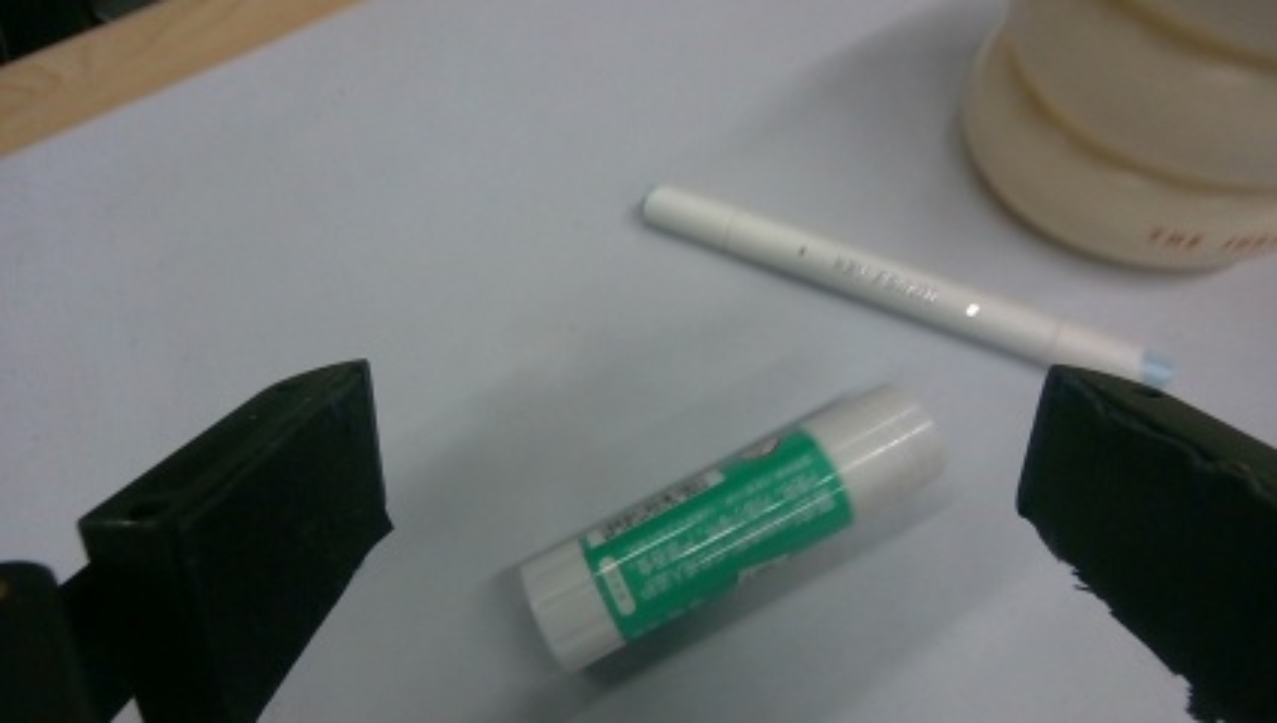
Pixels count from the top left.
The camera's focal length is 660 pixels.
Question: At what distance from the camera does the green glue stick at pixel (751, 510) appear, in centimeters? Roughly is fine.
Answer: 14

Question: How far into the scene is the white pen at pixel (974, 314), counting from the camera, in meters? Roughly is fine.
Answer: 0.17

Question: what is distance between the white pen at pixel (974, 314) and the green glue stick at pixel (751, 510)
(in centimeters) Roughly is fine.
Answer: 9

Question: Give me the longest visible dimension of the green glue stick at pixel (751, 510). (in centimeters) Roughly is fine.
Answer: 10

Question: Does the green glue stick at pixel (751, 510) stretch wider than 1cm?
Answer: yes

